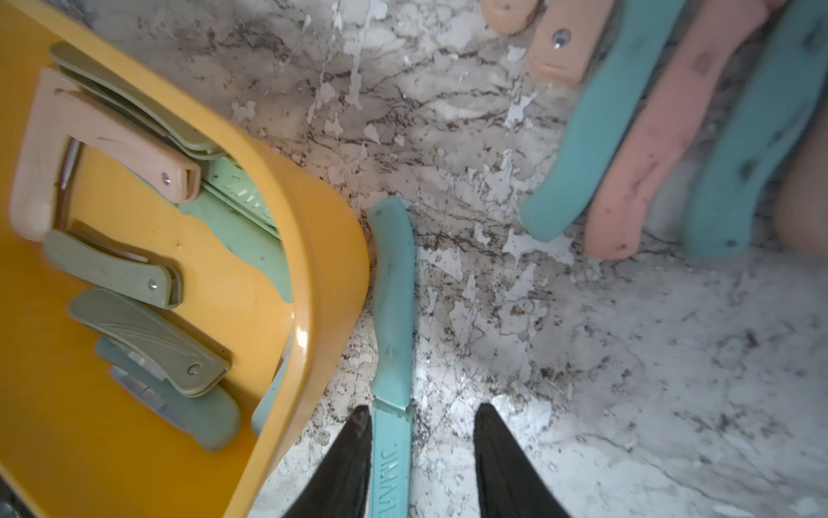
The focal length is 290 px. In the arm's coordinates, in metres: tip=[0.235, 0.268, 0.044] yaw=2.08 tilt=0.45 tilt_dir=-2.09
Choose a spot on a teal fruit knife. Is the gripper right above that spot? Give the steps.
Teal fruit knife: pixel (389, 223)
Going straight down, the gripper lands at: (437, 371)
Offset right in the picture ~ -0.019 m
Offset up in the picture ~ 0.061 m
Picture right, in the arm's axes = (cos(yaw), sin(yaw)) = (cos(2.08), sin(2.08)) = (-0.487, 0.873)
Picture up, in the arm's axes = (-sin(yaw), cos(yaw)) = (-0.873, -0.487)
Move = offset right * picture right + offset up * picture up = -0.019 * (-0.487, 0.873) + 0.061 * (-0.873, -0.487) = (-0.044, -0.046) m
Goal = tip + move = (0.235, 0.268) + (-0.044, -0.046) = (0.191, 0.222) m
Length of the move = sqrt((-0.044)**2 + (-0.046)**2) = 0.064 m
Lined up (within 0.02 m)? 0.064 >= 0.02, so no
